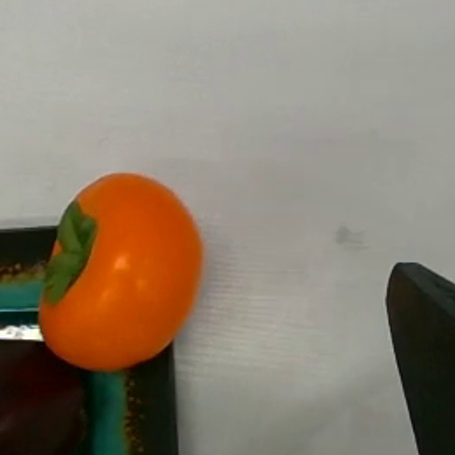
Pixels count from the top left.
- To drag a cursor across this photo from the orange persimmon to the dark red fruit located at x=21, y=413, which way would you move the mouse, left or right?
- left
- Dragging the mouse pointer from the dark red fruit located at x=21, y=413 to the orange persimmon in this image, which way would it move, right or left?
- right
- If y counts upward from the bottom of the image, does min(y of the dark red fruit located at x=21, y=413, y of the orange persimmon) equal the y of the dark red fruit located at x=21, y=413?
- yes
